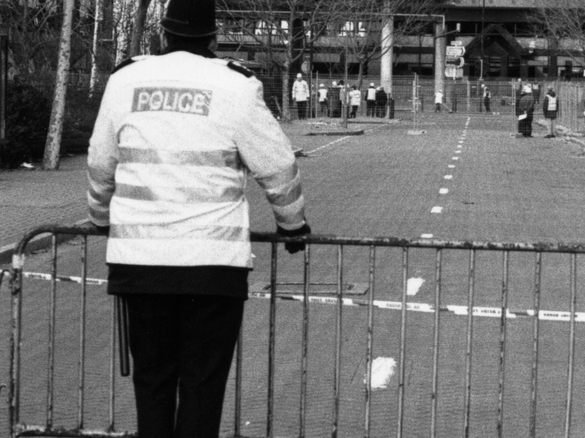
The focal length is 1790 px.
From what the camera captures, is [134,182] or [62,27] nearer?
[134,182]

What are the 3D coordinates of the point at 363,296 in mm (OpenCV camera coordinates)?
(523, 571, 13264)

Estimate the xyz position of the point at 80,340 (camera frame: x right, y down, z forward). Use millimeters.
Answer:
(-1007, 578, 8660)

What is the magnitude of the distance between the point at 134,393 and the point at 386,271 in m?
8.02

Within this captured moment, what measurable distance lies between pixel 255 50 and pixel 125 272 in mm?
65830

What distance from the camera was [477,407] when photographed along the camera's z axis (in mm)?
9184

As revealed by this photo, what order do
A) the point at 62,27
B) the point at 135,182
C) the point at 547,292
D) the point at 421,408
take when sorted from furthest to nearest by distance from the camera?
the point at 62,27, the point at 547,292, the point at 421,408, the point at 135,182

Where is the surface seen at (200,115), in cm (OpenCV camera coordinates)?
(-32, -36, 630)

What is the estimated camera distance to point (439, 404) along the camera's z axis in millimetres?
9138

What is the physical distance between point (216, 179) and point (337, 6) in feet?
201

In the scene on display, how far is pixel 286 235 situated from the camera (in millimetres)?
6729

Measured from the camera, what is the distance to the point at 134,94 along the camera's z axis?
6.38 m

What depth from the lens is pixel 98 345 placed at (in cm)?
1130

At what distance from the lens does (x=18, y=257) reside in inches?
278

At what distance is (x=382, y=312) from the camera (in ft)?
41.7

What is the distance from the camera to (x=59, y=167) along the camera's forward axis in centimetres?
3103

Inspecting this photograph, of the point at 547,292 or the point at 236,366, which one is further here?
the point at 547,292

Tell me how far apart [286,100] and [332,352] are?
54.0 metres

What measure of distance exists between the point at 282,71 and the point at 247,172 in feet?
211

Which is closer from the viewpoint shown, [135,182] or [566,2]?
[135,182]

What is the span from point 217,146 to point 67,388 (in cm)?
373

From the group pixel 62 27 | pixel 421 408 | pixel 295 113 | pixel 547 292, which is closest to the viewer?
pixel 421 408

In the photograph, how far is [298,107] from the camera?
251 ft
